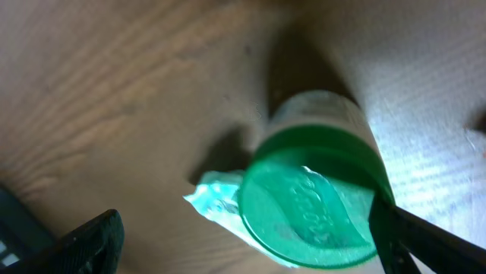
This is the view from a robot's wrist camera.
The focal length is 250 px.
- Which way should you move, and how far in each direction, so you point directly at the small round container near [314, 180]?
a) 1 inch right / 1 inch up b) 1 inch left / 1 inch up
- a)
